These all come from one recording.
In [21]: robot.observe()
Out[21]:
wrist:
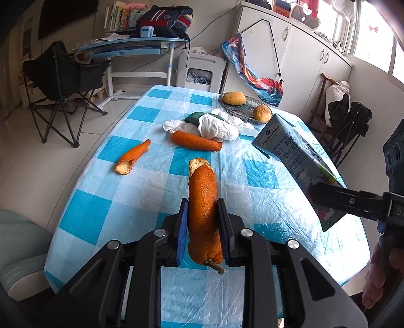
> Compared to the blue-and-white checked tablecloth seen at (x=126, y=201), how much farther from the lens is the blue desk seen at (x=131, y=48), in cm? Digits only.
59.4
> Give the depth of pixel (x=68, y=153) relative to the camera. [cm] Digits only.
69.9
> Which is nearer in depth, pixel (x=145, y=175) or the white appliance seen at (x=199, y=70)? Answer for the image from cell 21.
pixel (x=145, y=175)
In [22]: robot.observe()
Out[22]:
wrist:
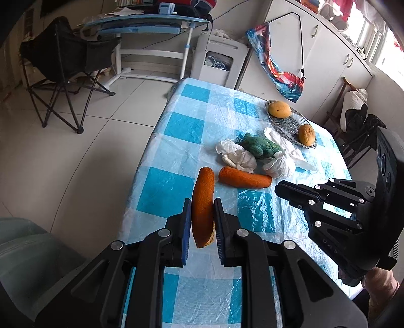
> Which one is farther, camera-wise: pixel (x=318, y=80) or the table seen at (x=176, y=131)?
pixel (x=318, y=80)
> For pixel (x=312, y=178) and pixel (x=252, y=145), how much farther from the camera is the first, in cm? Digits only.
3.2
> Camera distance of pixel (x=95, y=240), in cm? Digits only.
43.7
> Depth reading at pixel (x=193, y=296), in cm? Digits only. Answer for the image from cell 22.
10.7
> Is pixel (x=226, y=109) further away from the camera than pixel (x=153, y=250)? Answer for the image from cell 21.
yes
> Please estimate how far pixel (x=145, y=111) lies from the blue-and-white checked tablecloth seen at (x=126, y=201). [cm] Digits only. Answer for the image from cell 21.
20.6
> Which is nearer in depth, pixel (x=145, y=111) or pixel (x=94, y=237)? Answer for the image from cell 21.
pixel (x=94, y=237)
